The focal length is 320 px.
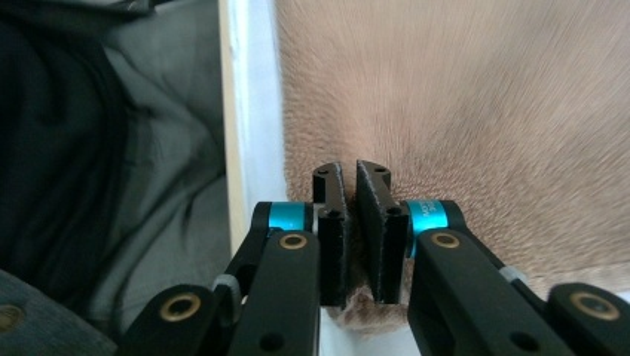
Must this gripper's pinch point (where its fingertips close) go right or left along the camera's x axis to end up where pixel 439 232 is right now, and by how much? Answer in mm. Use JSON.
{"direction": "right", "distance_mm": 19}

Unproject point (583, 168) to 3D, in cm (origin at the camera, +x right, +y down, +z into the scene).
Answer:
(11.4, -0.4, 13.6)

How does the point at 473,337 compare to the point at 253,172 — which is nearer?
the point at 473,337

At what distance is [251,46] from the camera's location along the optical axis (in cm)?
19.1

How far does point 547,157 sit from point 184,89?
0.938 ft

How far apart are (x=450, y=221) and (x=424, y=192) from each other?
66 mm

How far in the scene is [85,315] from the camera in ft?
0.681

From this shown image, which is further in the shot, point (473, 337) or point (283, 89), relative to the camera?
point (283, 89)

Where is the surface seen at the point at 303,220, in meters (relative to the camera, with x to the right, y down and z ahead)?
(-0.003, 0.011, 0.085)

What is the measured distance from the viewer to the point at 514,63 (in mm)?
169

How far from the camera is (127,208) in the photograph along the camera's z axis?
24.8cm

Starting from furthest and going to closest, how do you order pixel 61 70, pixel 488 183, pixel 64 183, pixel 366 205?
pixel 61 70, pixel 64 183, pixel 488 183, pixel 366 205

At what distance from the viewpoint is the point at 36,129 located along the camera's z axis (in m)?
0.207

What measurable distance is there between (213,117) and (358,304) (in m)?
0.249

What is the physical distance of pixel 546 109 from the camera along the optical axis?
159 millimetres

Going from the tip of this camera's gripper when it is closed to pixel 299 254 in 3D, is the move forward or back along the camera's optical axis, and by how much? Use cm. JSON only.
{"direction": "back", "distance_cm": 4.6}

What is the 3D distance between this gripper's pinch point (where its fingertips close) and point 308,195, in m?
0.029

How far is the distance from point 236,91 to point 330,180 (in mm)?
102

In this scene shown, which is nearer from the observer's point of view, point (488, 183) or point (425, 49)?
point (488, 183)

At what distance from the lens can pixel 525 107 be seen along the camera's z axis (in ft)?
0.528

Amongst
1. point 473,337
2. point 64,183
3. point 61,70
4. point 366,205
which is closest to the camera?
point 473,337

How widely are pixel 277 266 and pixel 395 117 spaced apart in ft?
0.403

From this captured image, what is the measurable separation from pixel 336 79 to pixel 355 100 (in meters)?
0.016

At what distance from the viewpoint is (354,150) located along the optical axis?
15.3cm

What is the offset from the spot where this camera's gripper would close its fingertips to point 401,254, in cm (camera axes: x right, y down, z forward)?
(1.3, 1.3, -3.1)

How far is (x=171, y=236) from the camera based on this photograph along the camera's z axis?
237 millimetres

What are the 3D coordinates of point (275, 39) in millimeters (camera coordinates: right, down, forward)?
(-22, -80, 185)
